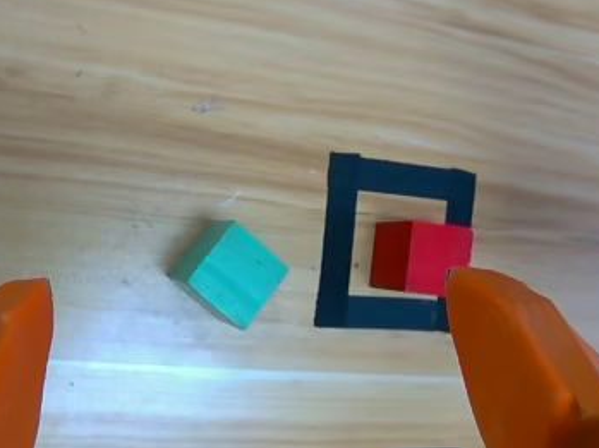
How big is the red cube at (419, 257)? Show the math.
Physical span: about 5.5 cm
Edges: (372, 251), (469, 264)
Apparent span = sqrt((469 - 372)^2 + (264 - 251)^2) = 98 px
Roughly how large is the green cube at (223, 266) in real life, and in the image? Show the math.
Physical span: about 4.8 cm
Edges: (195, 242), (265, 301)
Apparent span = sqrt((265 - 195)^2 + (301 - 242)^2) = 92 px
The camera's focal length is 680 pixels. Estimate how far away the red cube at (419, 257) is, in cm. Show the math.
Distance from the camera = focal length * physical span / apparent span = 680 * 5.5 / 98 = 38.2 cm
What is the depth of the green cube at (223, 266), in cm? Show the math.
Distance from the camera = focal length * physical span / apparent span = 680 * 4.8 / 92 = 35.5 cm
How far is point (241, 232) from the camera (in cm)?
34.2
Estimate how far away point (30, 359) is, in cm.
11.9
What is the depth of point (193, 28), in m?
0.371
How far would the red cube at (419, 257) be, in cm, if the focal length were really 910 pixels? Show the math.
Distance from the camera = focal length * physical span / apparent span = 910 * 5.5 / 98 = 51.1 cm
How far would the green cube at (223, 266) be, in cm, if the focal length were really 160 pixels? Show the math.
Distance from the camera = focal length * physical span / apparent span = 160 * 4.8 / 92 = 8.3 cm
